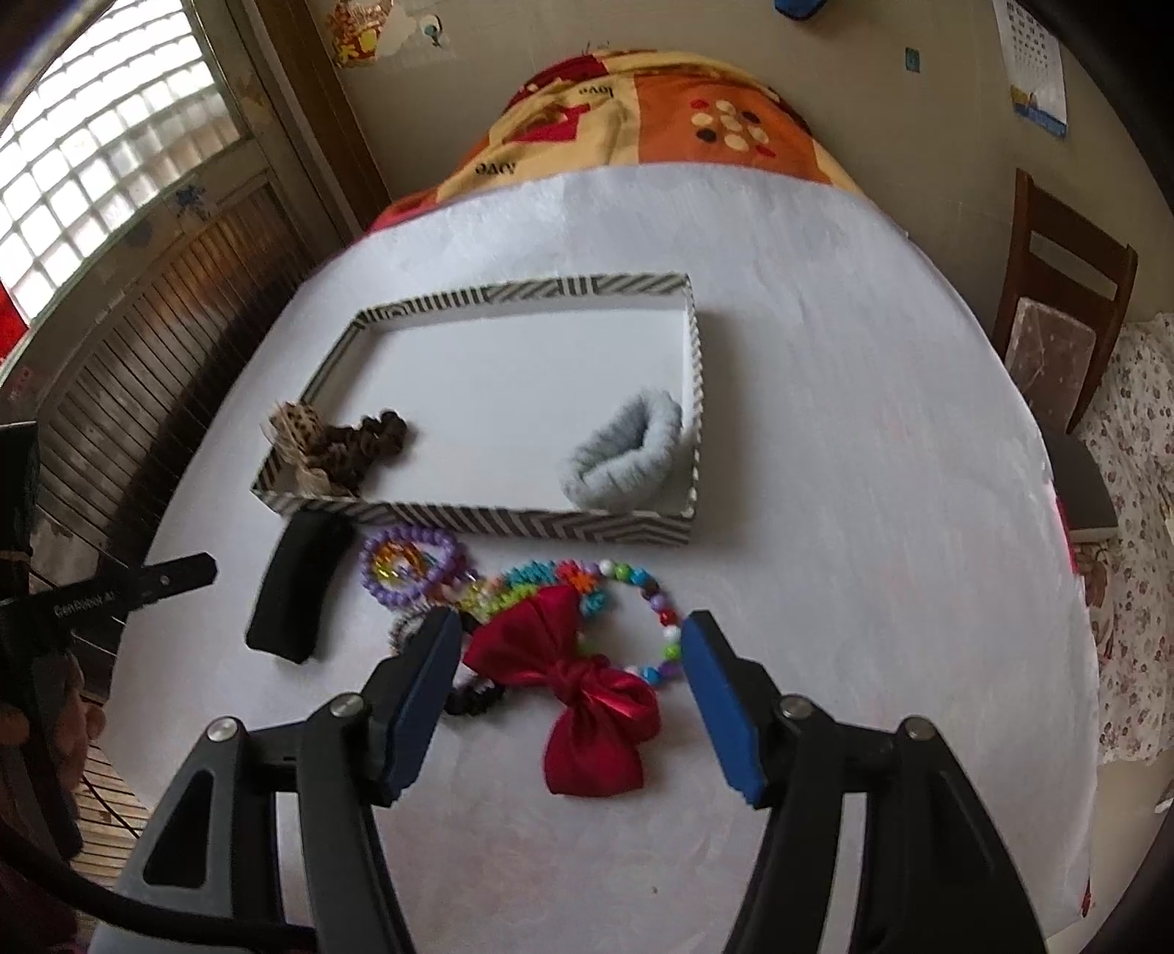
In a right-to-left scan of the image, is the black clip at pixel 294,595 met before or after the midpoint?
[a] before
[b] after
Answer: [b] after
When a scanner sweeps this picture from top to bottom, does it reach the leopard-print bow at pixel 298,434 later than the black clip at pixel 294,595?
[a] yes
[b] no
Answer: [b] no
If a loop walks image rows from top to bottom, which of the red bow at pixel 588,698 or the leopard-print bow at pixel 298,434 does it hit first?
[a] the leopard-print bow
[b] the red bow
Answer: [a] the leopard-print bow
